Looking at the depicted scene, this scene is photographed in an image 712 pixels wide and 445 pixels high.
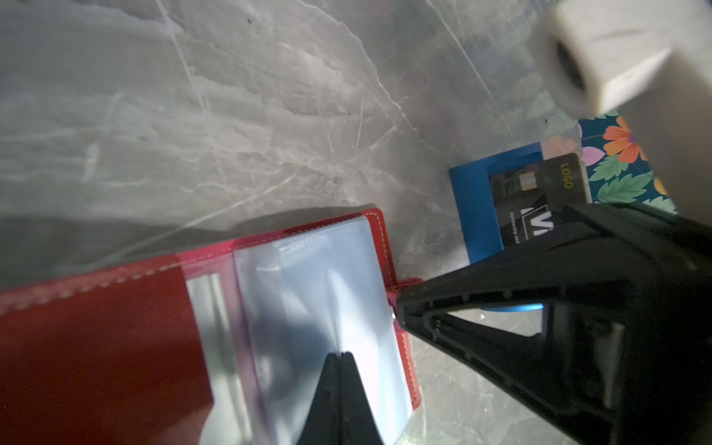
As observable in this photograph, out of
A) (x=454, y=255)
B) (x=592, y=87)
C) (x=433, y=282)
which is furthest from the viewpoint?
(x=454, y=255)

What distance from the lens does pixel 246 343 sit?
0.090 metres

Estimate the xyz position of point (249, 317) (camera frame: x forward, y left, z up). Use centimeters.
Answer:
(9.1, 3.5, -3.2)

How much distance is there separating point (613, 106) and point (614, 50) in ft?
0.044

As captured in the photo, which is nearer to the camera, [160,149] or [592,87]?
[592,87]

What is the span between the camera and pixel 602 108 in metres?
0.064

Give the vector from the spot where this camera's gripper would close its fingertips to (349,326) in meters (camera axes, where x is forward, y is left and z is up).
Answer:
(0.020, -0.003, 0.007)

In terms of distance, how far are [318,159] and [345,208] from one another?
2.6cm

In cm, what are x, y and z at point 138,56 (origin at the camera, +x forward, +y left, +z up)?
(8.4, 6.9, 5.3)

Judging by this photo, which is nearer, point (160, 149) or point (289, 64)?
point (160, 149)

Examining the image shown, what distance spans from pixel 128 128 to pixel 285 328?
0.083 metres

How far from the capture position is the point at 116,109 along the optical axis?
79 millimetres

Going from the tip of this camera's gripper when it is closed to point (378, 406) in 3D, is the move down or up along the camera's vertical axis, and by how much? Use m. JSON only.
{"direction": "down", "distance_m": 0.031}

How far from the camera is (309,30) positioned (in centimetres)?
12.6

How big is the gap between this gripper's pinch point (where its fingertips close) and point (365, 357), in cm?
2.6

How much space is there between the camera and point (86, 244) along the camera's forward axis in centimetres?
7.1

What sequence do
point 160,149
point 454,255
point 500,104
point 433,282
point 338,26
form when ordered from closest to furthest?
point 160,149 → point 433,282 → point 338,26 → point 454,255 → point 500,104

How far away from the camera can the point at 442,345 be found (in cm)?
11.0

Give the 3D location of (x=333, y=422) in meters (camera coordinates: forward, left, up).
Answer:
(0.063, 0.003, -0.047)

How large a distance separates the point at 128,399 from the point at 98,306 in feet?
0.085

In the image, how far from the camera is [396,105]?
0.524 feet

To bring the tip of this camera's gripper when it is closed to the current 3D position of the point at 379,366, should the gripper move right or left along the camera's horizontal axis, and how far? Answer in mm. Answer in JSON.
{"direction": "right", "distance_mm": 18}

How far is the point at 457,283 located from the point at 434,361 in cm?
8.4

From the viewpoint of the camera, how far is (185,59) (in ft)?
0.301

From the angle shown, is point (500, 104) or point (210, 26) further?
point (500, 104)

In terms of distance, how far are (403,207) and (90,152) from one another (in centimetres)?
13.7

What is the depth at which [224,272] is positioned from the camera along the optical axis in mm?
89
